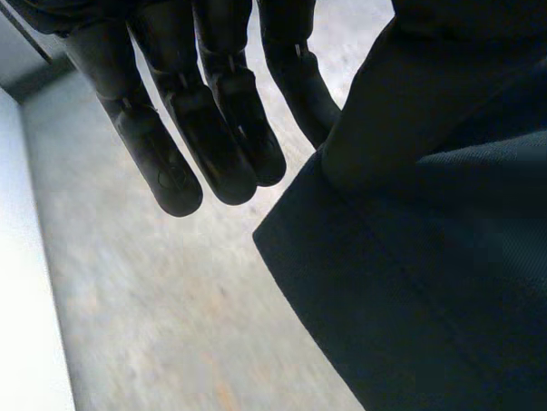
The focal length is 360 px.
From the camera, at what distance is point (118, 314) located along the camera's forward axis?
0.629m

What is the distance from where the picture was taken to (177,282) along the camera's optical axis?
63.2cm

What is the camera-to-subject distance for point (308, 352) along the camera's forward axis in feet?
1.709

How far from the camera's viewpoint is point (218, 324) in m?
0.575

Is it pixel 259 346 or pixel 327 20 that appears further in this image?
pixel 327 20

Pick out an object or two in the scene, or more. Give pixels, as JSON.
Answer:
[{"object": "dark navy garment", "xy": [452, 259]}]

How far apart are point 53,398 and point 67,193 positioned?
0.446 metres

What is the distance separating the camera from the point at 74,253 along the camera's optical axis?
0.725 m

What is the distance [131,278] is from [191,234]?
5.40 inches

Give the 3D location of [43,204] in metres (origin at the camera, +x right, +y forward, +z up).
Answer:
(-0.539, 0.823, 0.002)

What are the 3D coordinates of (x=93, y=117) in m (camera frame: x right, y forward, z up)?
(-0.482, 0.948, 0.236)

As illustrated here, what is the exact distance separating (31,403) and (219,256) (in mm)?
359

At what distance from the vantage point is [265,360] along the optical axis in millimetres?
530

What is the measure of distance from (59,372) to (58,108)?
74.7 centimetres

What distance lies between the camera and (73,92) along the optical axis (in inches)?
40.72

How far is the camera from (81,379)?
583 millimetres

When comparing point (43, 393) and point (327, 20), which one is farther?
point (327, 20)

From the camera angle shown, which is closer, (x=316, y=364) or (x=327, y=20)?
(x=316, y=364)
